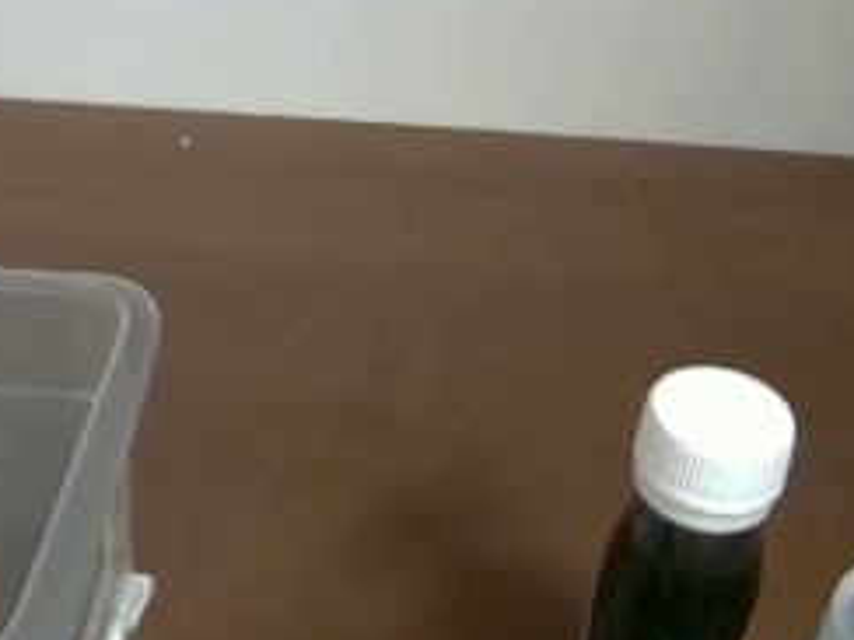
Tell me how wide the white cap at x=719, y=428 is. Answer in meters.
0.028 m
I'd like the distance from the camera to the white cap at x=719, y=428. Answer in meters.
0.223 m
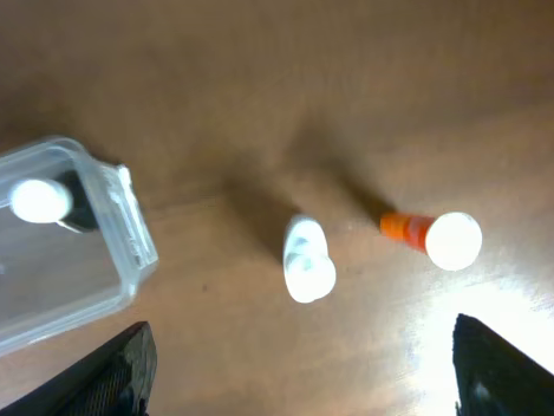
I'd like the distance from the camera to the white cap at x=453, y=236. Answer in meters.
0.241 m
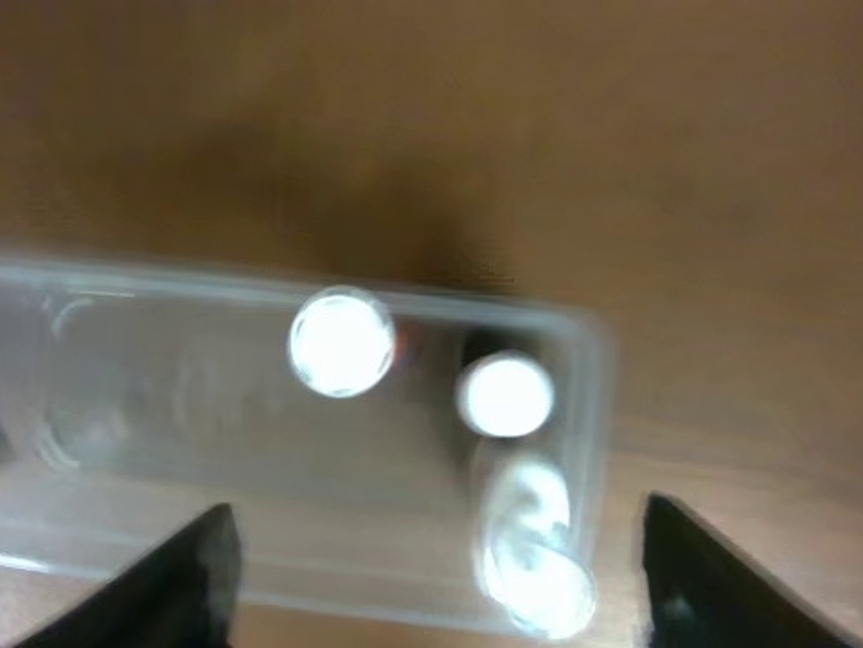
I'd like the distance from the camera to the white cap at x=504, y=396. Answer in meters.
0.220 m
